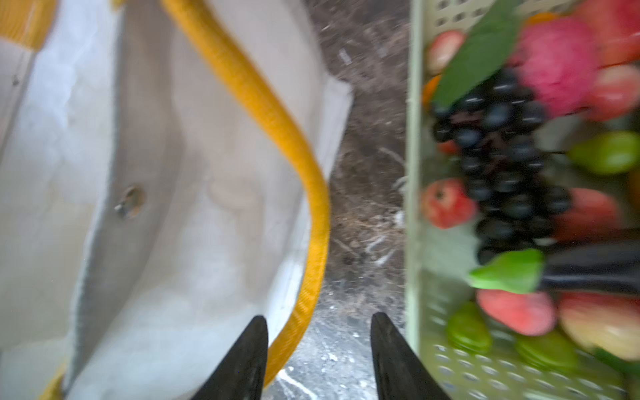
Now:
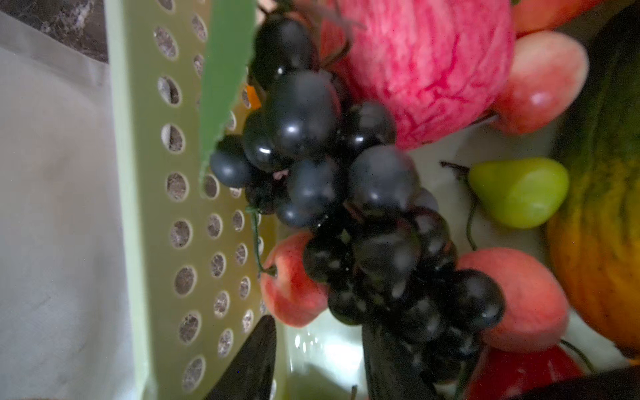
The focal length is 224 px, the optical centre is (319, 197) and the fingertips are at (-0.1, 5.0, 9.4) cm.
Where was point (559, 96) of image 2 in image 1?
[627, 95]
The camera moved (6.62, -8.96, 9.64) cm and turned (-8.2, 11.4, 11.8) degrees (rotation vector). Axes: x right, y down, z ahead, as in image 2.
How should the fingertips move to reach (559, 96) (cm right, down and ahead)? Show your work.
Match in image 1: (627, 95)
Lens distortion: small, but non-square pixels can throw off triangulation
Estimated depth ≈ 8.5 cm
Right of the camera ≈ 9.1 cm
Down from the camera ≈ -3.6 cm
Offset = (right, down, depth) - fingertips = (9.1, -3.6, 8.5) - (-0.1, 5.0, 9.4) = (9.2, -8.6, -0.9) cm
Is that point where the fingertips would close? no
